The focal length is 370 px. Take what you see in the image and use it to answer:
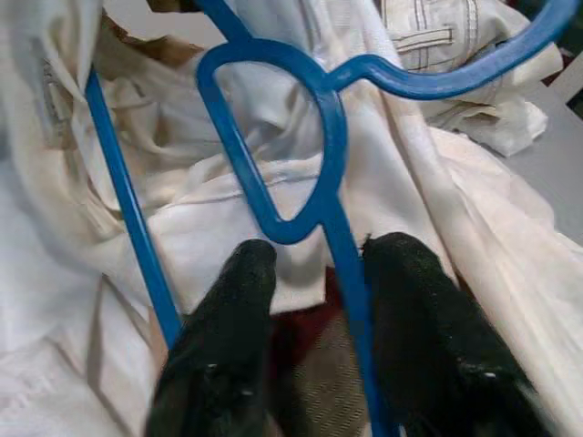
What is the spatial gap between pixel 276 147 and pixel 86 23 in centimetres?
9.6

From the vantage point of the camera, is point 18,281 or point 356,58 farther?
point 18,281

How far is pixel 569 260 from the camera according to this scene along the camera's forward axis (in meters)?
0.193

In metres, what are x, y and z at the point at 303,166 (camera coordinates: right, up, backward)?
(0.005, 0.018, -0.130)

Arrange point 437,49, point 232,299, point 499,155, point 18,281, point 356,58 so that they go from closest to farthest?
1. point 232,299
2. point 356,58
3. point 18,281
4. point 437,49
5. point 499,155

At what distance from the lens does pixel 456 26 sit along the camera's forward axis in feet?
1.000

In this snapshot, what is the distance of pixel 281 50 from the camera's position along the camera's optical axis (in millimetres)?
121

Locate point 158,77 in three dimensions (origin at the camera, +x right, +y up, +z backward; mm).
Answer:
(-65, 68, -180)

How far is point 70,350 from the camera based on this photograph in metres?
0.136

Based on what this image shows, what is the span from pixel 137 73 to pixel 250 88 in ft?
0.250

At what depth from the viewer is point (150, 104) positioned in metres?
0.180

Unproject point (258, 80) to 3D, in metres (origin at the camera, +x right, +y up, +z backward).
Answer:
(-0.011, 0.048, -0.129)

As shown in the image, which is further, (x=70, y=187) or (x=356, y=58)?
(x=70, y=187)

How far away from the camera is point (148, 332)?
5.76 inches

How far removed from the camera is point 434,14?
1.016 ft

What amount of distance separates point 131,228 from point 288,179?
0.066 meters

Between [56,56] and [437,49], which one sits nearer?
[56,56]

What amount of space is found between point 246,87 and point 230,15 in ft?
0.083

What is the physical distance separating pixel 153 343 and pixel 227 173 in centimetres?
7.3

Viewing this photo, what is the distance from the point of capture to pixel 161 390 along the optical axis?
0.062 metres

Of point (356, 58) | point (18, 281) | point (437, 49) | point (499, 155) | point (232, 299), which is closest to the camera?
point (232, 299)

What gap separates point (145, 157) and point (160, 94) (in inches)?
1.28

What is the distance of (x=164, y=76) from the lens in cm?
18.2
